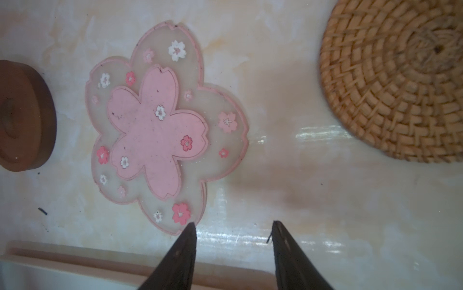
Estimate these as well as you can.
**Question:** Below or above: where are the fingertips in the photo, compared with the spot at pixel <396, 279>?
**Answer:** above

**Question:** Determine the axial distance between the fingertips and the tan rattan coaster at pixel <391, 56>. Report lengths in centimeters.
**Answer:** approximately 3.3 centimeters

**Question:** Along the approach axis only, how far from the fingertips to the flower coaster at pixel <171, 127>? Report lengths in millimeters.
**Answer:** approximately 57 millimeters

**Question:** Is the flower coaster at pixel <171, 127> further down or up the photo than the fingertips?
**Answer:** up

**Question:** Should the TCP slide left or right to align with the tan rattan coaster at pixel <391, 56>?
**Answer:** right

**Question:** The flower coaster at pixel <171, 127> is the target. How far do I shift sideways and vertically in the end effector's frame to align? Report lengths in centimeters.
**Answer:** left 5.0 centimeters, up 3.9 centimeters

